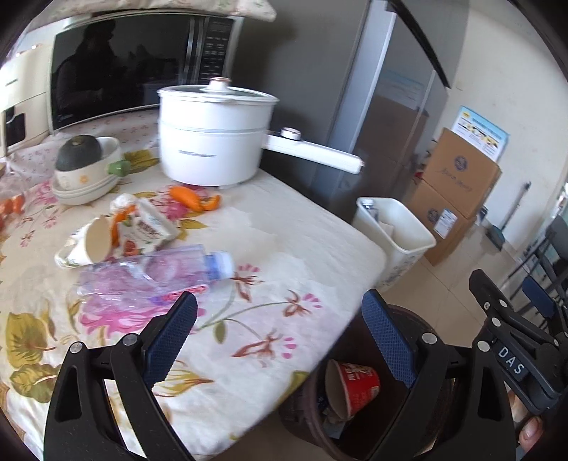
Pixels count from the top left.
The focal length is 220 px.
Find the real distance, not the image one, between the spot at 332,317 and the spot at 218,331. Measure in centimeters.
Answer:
I'd say 13.5 centimeters.
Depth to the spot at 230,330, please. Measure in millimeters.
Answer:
Estimated at 212 millimeters.
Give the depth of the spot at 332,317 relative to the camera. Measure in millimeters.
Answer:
I'd say 250 millimeters.
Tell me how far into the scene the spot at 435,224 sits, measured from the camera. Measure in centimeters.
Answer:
Looks like 87.6 centimeters.
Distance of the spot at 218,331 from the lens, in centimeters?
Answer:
Close to 20.9 centimeters.
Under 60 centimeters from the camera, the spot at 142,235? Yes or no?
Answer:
Yes
